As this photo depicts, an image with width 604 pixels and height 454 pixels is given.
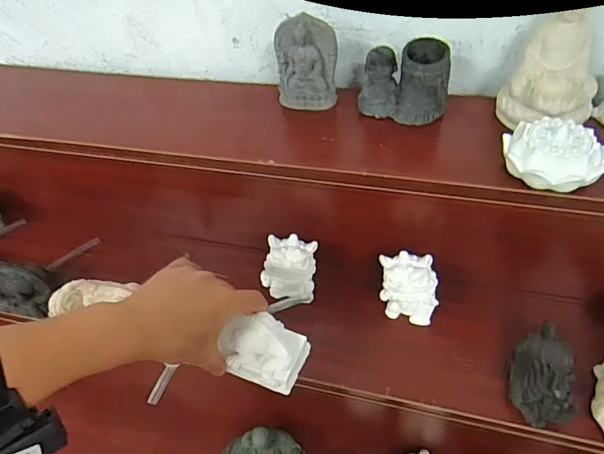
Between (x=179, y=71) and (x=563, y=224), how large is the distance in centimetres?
68.1

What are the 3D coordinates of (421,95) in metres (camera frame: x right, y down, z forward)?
(0.157, -0.173, 0.580)

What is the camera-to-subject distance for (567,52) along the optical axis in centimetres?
55.8

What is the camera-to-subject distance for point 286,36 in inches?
23.90

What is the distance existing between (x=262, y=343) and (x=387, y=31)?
489mm

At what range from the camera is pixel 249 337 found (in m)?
0.46

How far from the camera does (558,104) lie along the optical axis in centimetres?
52.9

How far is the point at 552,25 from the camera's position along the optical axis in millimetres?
547

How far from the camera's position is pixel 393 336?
0.61 m

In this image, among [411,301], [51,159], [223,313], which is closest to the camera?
[223,313]

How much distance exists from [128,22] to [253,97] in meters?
0.24

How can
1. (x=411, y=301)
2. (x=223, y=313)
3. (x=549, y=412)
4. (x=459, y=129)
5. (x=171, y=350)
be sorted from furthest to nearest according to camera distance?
(x=459, y=129) > (x=411, y=301) > (x=549, y=412) > (x=223, y=313) > (x=171, y=350)

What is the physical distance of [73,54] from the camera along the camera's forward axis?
2.720 feet

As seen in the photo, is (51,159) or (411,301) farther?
(51,159)

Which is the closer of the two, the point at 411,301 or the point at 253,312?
the point at 253,312

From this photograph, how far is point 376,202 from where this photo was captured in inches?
25.78

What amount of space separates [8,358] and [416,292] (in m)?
0.44

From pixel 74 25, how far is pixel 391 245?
0.68 m

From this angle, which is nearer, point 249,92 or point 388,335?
point 388,335

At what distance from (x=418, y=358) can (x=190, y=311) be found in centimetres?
32.9

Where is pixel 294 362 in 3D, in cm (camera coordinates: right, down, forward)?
(-0.8, 14.5, 47.1)

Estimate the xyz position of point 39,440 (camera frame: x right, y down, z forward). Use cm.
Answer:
(-20.8, 16.9, 34.8)

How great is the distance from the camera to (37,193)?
0.80 metres
